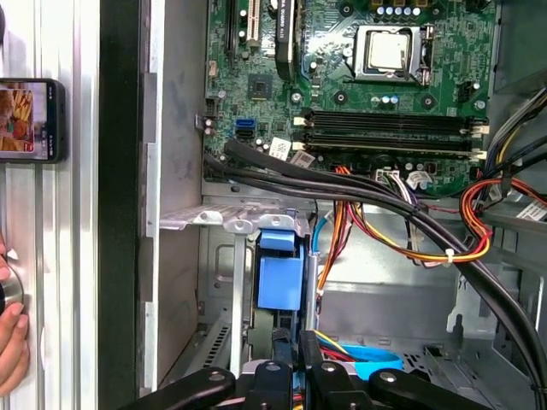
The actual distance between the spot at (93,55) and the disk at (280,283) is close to 30.1 cm.
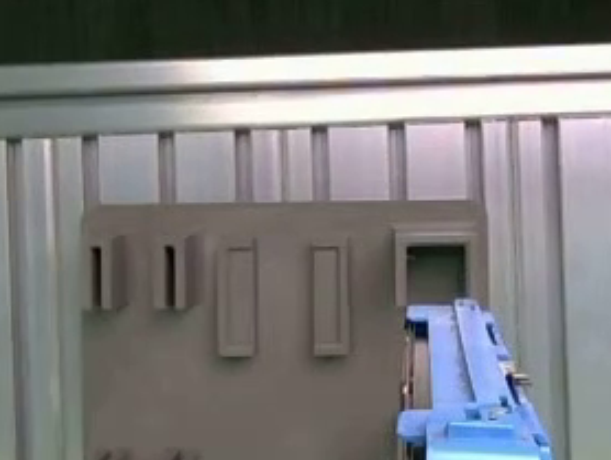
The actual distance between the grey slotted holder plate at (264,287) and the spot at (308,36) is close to 86.5 cm.
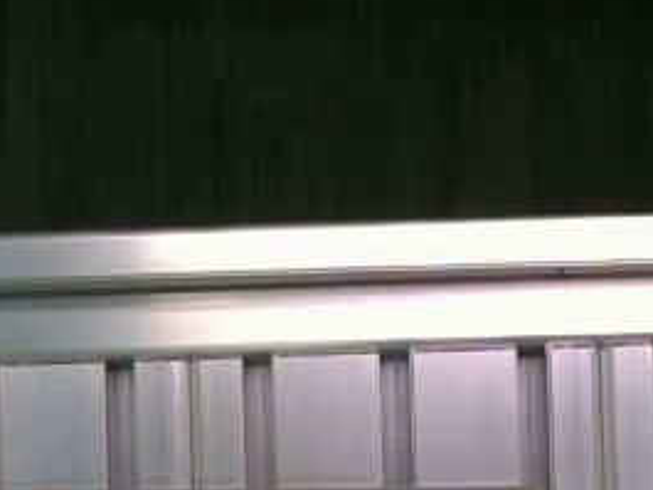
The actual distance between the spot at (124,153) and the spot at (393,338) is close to 91.3 cm.
